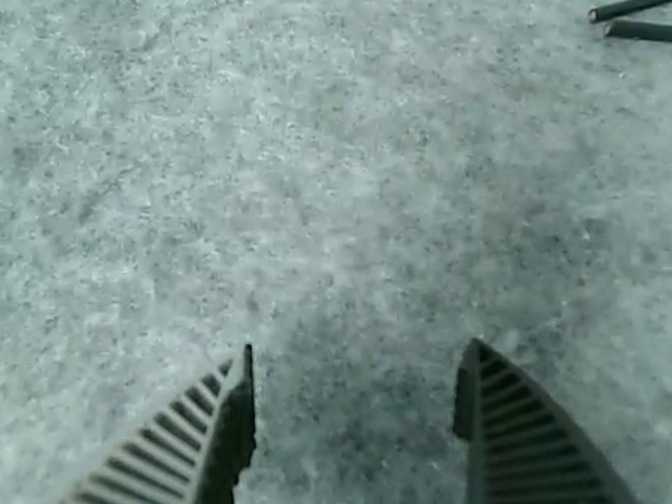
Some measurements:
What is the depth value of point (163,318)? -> approximately 0.159 m
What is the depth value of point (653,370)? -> approximately 0.157 m
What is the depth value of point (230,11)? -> approximately 0.183 m
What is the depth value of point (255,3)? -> approximately 0.184 m
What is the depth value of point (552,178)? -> approximately 0.171 m
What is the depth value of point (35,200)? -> approximately 0.167 m
